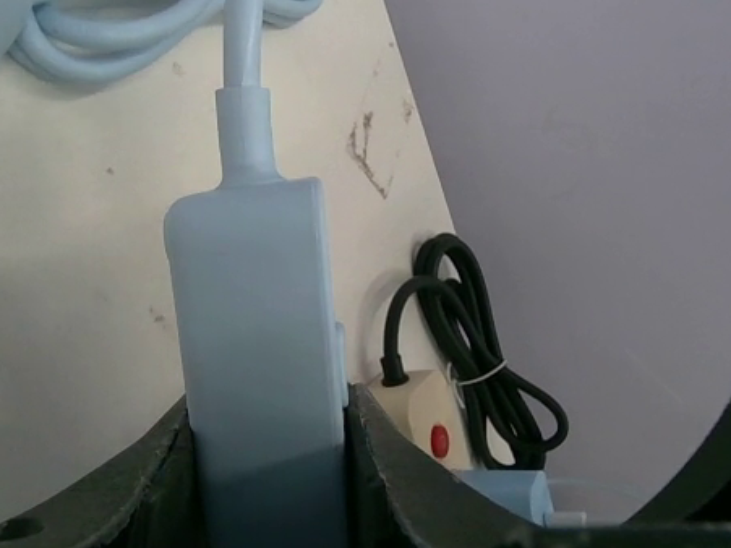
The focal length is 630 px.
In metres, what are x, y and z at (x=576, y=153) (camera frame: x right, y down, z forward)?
(0.145, -0.083, 0.448)

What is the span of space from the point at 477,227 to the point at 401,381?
0.228m

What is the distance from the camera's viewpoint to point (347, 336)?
297 mm

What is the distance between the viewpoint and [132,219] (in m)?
0.195

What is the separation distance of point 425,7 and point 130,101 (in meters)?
0.296

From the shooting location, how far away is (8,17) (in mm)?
151

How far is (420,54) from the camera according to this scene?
1.497 feet

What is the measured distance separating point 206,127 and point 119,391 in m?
0.104

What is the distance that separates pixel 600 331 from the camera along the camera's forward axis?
0.494m

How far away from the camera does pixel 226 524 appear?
0.357ft

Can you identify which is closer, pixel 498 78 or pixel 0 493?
pixel 0 493

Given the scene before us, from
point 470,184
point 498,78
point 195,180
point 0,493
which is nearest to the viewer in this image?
point 0,493

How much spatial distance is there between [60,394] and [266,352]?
0.296ft

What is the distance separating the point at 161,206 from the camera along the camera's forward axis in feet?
0.678

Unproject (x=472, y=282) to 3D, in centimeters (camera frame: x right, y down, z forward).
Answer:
(6.5, 0.6, 39.4)

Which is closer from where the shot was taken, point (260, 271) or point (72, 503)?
point (72, 503)

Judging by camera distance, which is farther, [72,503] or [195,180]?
[195,180]

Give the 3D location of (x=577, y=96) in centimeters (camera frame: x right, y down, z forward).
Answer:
(14.1, -11.8, 43.3)

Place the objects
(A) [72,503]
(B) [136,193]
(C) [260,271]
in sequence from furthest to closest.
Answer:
(B) [136,193] → (C) [260,271] → (A) [72,503]

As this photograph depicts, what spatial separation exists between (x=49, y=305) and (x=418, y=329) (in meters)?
0.231

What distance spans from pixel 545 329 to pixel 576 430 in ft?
0.316

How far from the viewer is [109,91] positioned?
0.195 metres

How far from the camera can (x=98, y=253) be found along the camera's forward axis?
0.182 meters
